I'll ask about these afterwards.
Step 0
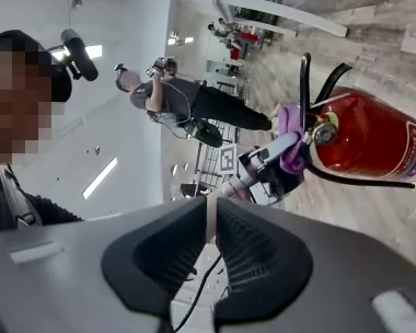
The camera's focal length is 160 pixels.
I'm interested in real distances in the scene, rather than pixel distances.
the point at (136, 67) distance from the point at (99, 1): 1.67 m
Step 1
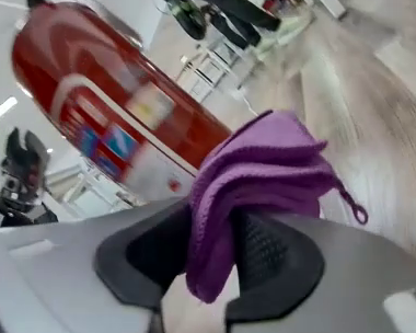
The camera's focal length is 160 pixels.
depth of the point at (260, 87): 0.72 m
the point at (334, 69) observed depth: 0.29 m
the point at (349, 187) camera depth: 0.18 m
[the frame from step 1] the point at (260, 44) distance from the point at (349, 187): 1.27 m
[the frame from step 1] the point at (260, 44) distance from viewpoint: 0.99 m
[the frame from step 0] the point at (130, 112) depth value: 4.21 m
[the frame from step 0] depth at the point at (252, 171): 0.33 m
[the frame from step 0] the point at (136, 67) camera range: 3.23 m
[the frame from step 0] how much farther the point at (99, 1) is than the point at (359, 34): 1.21 m
